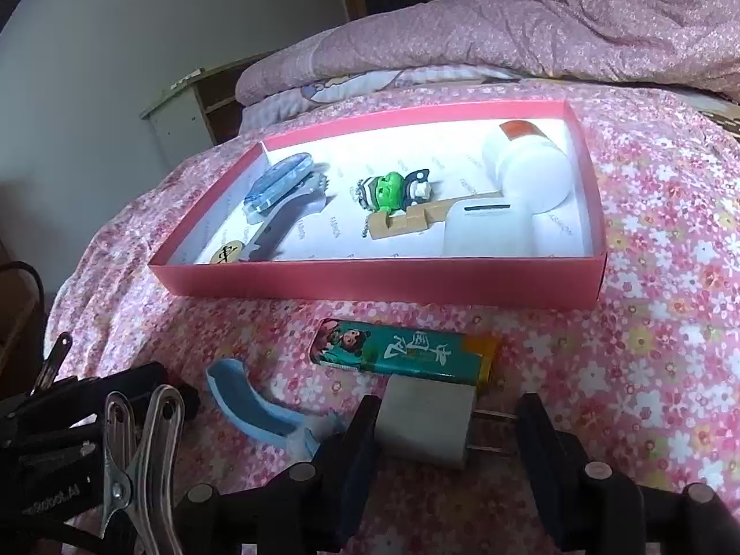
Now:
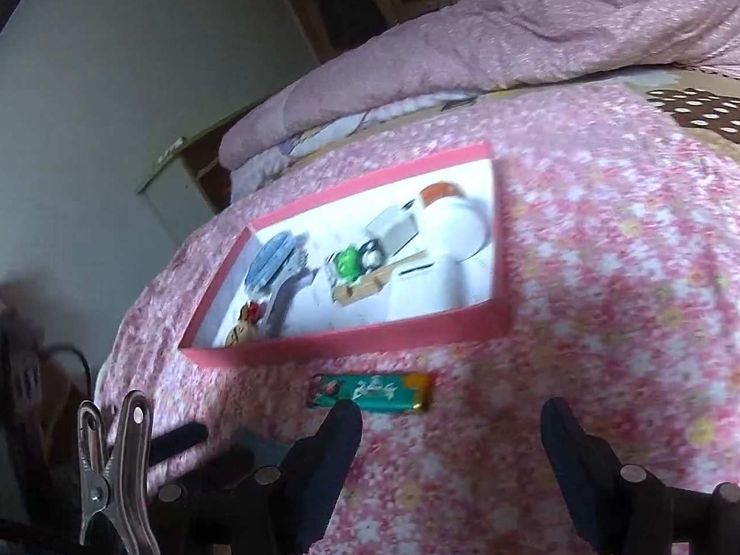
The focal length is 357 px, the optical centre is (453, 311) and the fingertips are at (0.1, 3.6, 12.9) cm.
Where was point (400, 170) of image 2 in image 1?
[457, 109]
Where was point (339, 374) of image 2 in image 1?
[362, 323]
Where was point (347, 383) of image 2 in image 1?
[375, 335]
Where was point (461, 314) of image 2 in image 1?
[549, 268]
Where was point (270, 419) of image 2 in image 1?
[253, 368]
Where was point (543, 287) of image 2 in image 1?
[632, 261]
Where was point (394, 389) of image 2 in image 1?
[447, 353]
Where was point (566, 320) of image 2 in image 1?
[662, 303]
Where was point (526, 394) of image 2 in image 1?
[621, 383]
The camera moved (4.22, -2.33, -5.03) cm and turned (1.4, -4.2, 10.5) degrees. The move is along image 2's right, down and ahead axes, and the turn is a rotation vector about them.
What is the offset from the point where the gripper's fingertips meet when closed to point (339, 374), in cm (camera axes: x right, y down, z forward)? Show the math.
In image 1: (362, 323)
Lens distortion: too large to triangulate
Estimated depth: about 20.3 cm
Right of the camera: about -6.8 cm
Down from the camera: about 3.7 cm
From the fingertips = (right, down, depth) - fingertips = (-6.8, 3.7, 20.3) - (0.1, 3.6, 12.9) = (-6.9, 0.1, 7.4) cm
Between the fingers? no
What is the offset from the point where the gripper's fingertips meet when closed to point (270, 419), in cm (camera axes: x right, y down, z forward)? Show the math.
In image 1: (253, 368)
Lens distortion: too large to triangulate
Estimated depth: about 21.2 cm
Right of the camera: about -12.4 cm
Down from the camera: about 7.3 cm
From the fingertips = (right, down, depth) - fingertips = (-12.4, 7.3, 21.2) - (0.1, 3.6, 12.9) = (-12.5, 3.7, 8.3) cm
Between the fingers? no
